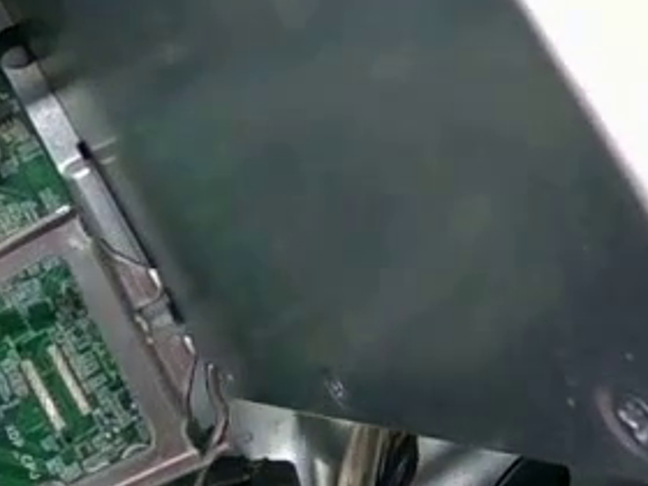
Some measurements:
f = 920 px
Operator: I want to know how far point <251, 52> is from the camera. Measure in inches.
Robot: Estimated at 3.7 inches.
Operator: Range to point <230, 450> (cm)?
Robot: 19.7 centimeters.
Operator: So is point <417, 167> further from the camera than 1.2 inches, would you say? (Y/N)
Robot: Y
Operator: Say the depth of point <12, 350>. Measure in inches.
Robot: I'd say 7.0 inches.
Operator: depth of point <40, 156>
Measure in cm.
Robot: Estimated at 18.3 centimeters.
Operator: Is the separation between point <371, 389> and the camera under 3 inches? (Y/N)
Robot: N
